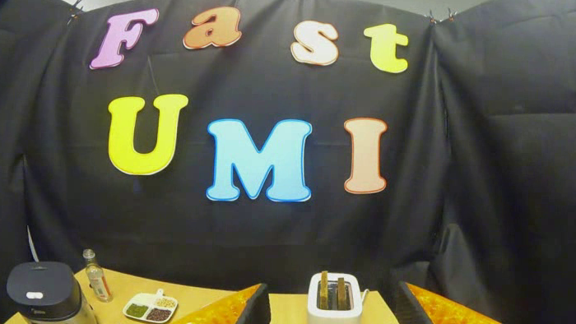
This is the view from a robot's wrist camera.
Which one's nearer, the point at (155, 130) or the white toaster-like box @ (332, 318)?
The white toaster-like box @ (332, 318).
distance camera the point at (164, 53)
Around 94.7 cm.
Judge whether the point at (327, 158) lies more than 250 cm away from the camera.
Nope.
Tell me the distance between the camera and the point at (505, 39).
Around 65.0 cm.
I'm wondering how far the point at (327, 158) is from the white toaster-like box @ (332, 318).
Around 66.3 cm.
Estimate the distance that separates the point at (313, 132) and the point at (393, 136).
Around 34.7 cm.
